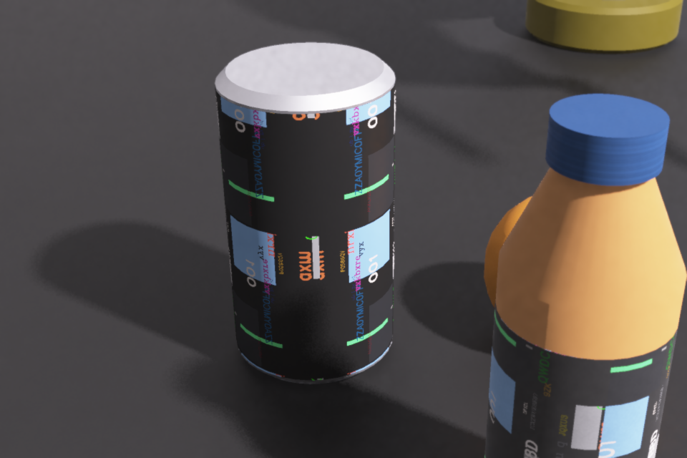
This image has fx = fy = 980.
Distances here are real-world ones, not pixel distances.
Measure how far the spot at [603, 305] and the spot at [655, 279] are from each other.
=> 1.6cm.
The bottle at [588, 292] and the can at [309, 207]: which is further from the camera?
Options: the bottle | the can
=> the can
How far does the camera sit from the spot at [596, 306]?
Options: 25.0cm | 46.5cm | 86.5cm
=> 25.0cm
